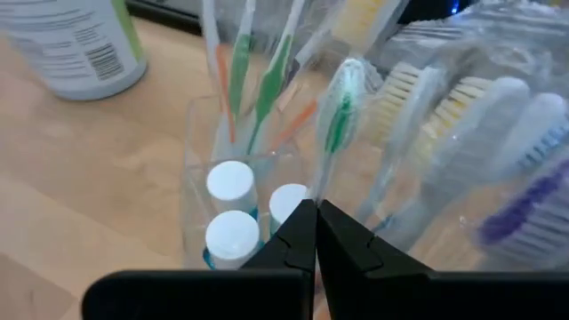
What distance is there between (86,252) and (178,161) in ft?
0.314

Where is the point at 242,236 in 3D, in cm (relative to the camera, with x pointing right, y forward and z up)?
(-1.8, 12.1, -3.2)

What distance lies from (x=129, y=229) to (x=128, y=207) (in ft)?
0.064

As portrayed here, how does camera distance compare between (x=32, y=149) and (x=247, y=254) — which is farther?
(x=32, y=149)

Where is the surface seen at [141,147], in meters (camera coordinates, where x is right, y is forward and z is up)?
(-0.132, 0.263, 0.013)

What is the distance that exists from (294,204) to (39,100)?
314mm

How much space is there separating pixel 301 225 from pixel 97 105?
0.298m

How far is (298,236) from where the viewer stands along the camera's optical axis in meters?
0.074

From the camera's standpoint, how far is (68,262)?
204 millimetres

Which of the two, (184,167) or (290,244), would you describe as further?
(184,167)

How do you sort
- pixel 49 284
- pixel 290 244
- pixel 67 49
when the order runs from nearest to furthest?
pixel 290 244, pixel 49 284, pixel 67 49

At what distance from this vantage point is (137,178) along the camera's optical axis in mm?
245

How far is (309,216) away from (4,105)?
360mm

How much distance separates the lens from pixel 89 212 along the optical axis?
0.742 feet

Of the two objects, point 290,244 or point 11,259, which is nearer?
point 290,244

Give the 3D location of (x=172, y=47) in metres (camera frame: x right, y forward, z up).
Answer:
(-0.137, 0.346, 0.138)

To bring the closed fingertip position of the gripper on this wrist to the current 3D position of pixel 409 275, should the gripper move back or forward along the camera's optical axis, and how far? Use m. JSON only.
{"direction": "back", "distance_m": 0.069}

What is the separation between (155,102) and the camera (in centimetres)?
29.5

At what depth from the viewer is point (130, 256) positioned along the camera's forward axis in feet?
0.682

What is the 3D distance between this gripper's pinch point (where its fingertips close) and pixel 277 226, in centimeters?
2.4

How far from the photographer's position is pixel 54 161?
0.251 meters

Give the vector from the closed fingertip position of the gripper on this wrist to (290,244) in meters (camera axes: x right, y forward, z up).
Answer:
(-0.009, -0.040, -0.002)

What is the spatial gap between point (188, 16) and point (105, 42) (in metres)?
0.130

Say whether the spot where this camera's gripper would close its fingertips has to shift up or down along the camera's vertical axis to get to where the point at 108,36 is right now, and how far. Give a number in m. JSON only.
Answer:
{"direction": "up", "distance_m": 0.134}

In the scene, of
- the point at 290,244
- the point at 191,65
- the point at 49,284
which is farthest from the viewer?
the point at 191,65

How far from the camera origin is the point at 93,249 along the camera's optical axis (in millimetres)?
210

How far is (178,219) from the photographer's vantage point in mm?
226
